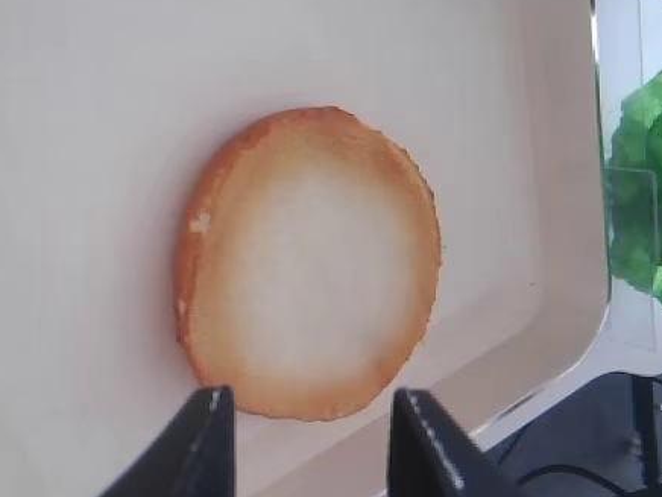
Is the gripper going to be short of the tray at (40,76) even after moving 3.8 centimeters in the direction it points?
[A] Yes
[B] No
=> A
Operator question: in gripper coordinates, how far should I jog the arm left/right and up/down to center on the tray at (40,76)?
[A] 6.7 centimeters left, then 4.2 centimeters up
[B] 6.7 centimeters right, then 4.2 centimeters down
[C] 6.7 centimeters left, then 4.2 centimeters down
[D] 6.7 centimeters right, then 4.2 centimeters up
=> A
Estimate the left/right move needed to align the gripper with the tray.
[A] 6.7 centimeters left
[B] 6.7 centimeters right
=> A
